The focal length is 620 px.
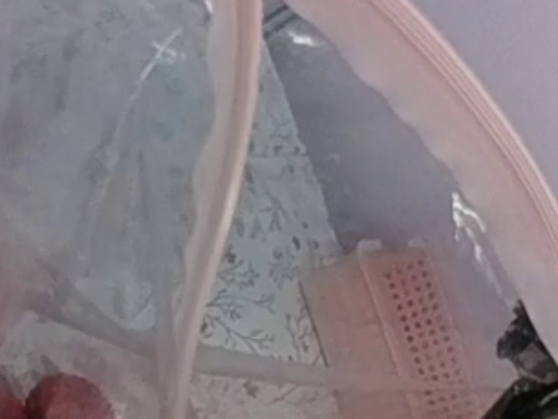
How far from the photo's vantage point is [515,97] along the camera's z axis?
731mm

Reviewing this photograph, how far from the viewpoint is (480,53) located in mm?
752

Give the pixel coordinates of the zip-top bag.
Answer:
(50,121)

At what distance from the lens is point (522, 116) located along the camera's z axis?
2.384 feet

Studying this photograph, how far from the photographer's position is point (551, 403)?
0.370 ft

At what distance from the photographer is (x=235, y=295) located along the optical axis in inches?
22.49

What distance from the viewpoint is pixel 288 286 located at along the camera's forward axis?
653 millimetres
